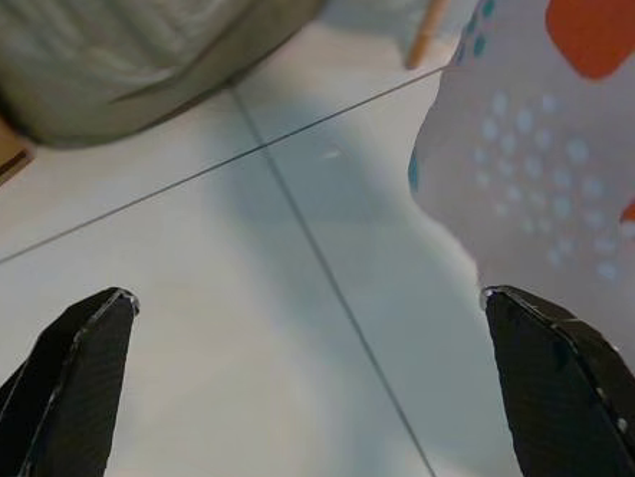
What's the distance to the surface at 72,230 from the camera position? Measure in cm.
94.0 centimetres

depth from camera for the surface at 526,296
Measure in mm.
108 millimetres

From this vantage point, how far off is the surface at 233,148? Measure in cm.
98.3 centimetres

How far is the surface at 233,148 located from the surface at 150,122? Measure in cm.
16.5 centimetres

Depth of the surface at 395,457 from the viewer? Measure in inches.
30.2 inches

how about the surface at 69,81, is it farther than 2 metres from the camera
no

